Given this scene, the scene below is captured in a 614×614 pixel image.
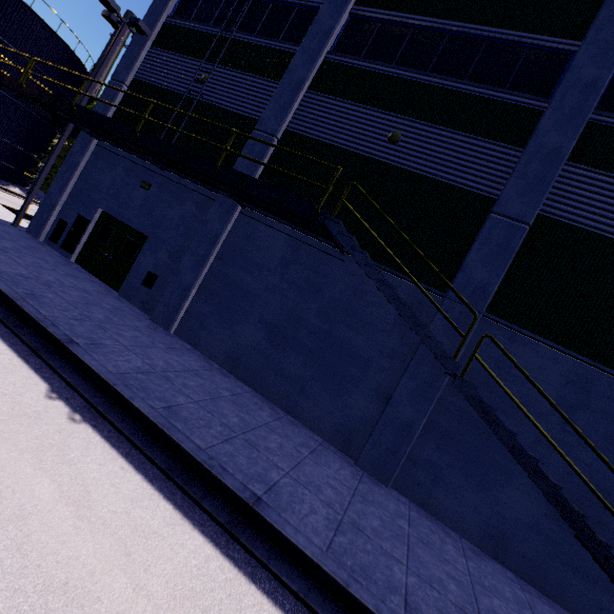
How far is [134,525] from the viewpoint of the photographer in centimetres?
415

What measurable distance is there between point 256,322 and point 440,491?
6609mm

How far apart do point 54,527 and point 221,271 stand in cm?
832

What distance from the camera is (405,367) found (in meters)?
8.99

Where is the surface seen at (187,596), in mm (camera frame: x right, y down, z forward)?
(-1273, 3091, 3687)

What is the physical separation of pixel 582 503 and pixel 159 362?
10.1 m

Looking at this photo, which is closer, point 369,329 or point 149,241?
point 369,329

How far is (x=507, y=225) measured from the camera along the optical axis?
8553mm

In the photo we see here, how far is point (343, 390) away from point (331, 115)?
865 cm

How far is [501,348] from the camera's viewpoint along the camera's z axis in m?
6.06

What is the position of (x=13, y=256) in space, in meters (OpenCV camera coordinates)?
(-9.05, -1.56, 10.26)

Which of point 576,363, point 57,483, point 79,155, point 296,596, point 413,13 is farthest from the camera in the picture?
point 79,155

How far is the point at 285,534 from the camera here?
4.95 metres

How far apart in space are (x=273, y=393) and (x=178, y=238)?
643 centimetres

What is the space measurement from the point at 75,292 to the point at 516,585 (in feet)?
43.7

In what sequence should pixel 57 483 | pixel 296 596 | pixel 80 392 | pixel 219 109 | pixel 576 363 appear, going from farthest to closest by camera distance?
1. pixel 219 109
2. pixel 576 363
3. pixel 80 392
4. pixel 296 596
5. pixel 57 483

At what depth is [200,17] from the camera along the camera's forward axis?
1344cm

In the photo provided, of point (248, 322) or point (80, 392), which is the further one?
point (248, 322)

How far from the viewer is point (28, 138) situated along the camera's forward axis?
2780 cm

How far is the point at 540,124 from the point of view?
8659 mm

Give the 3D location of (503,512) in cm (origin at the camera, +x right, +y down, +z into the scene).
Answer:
(451, 470, 791)

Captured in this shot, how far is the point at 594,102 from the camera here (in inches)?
329

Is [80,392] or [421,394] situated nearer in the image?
[80,392]
